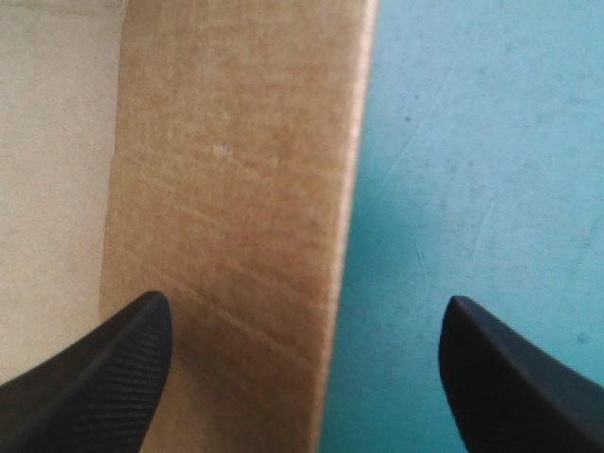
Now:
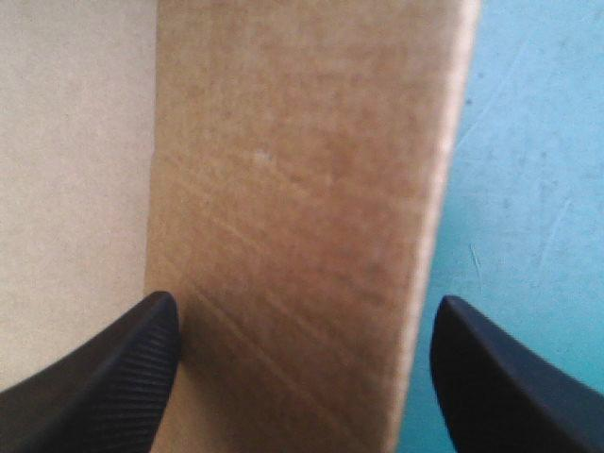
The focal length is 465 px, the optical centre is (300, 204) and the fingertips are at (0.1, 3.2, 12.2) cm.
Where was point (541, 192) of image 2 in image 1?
[470, 195]
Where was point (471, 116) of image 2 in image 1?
[411, 130]
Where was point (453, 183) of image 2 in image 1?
[398, 187]
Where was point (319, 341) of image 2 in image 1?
[271, 287]
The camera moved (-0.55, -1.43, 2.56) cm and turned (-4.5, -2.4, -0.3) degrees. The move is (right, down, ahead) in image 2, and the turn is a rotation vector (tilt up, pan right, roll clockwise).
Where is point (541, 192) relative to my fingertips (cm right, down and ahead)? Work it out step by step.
Same point in image 1: (470, 195)
Lens distortion: small
With the camera's turn undone = (470, 195) rotated by (4.5, 2.4, 0.3) degrees = (493, 159)
Shift in x = 493 - 541 = -48 px
Pixels from centre = 493 - 300 = 193 px
Depth = (focal length * move right - pixels from centre * move ahead) / shift = (465 * (-0.55) - 193 * 2.56) / (-48) = (-255.75 - 494.08) / (-48) = -749.83 / (-48) = 15.6 cm
Right of the camera = (x - centre x) * depth / focal length = (541 - 300) * 15.6 / 465 = 8.1 cm
Down from the camera = (y - centre y) * depth / focal length = (192 - 204) * 15.6 / 465 = -0.4 cm
Offset = (right, down, depth) - fingertips = (8.1, -0.4, 15.6) - (0.1, 3.2, 12.2) = (8.0, -3.6, 3.4) cm
Is that point where the fingertips would close? no
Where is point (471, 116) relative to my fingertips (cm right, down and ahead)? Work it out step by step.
Same point in image 1: (411, 130)
Lens distortion: small
With the camera's turn undone = (411, 130) rotated by (4.5, 2.4, 0.3) degrees = (434, 92)
Shift in x = 434 - 471 = -37 px
Pixels from centre = 434 - 300 = 134 px
Depth = (focal length * move right - pixels from centre * move ahead) / shift = (465 * (-0.55) - 134 * 2.56) / (-37) = (-255.75 - 343.04) / (-37) = -598.79 / (-37) = 16.2 cm
Right of the camera = (x - centre x) * depth / focal length = (471 - 300) * 16.2 / 465 = 6.0 cm
Down from the camera = (y - centre y) * depth / focal length = (116 - 204) * 16.2 / 465 = -3.1 cm
Offset = (right, down, depth) - fingertips = (6.0, -3.1, 16.2) - (0.1, 3.2, 12.2) = (5.9, -6.3, 4.0) cm
Is that point where the fingertips would close? no
